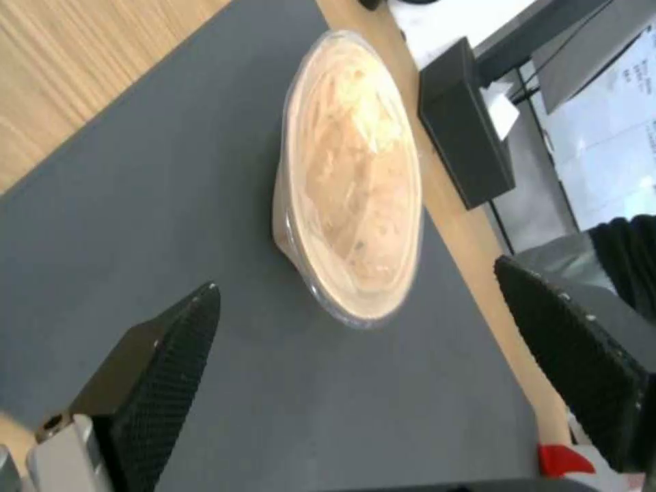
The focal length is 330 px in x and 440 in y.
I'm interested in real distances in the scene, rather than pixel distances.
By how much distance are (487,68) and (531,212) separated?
2.459m

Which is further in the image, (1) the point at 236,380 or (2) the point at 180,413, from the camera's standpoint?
(1) the point at 236,380

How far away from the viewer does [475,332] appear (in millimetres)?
533

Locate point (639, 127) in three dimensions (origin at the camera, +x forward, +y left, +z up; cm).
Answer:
(214.9, -204.5, 59.3)

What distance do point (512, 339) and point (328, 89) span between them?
2.046ft

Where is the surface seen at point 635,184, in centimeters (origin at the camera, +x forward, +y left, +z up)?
(231.2, -217.3, 34.0)

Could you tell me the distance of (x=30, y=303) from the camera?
0.433 feet

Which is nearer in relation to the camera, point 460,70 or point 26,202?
point 26,202

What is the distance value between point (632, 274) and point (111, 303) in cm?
135.7

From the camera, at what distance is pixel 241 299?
8.16 inches

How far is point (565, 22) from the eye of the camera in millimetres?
639

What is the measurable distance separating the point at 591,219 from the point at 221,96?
10.305 feet

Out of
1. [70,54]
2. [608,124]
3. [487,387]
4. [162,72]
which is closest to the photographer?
[70,54]

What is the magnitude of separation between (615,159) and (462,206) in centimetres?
242.2

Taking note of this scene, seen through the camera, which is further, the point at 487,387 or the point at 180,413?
the point at 487,387

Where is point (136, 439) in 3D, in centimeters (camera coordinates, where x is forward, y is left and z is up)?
(7.2, 4.1, -3.1)

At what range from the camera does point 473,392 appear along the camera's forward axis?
46.9 centimetres

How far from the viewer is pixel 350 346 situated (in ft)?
0.912

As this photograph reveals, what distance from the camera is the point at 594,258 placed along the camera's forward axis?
43.00 inches

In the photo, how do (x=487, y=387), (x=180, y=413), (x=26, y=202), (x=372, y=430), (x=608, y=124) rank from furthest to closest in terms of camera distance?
(x=608, y=124), (x=487, y=387), (x=372, y=430), (x=26, y=202), (x=180, y=413)

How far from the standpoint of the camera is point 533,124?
8.134 ft

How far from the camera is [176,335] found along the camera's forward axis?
0.292 feet
